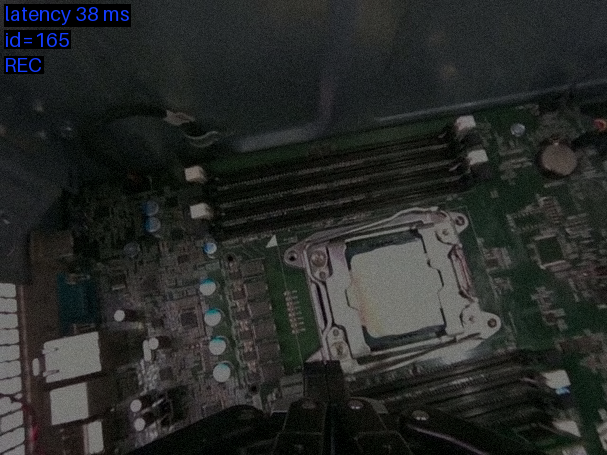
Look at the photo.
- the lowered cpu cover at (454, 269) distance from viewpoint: 19.6 centimetres
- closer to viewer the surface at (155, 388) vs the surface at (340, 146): The surface at (155, 388)
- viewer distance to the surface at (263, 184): 20.5 centimetres
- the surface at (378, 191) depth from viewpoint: 20.9 centimetres
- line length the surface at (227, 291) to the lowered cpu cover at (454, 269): 11.9 centimetres
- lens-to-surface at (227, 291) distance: 19.4 centimetres
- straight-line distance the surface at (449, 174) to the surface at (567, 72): 8.6 centimetres
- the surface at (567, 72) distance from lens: 20.6 centimetres
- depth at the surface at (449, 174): 20.9 centimetres
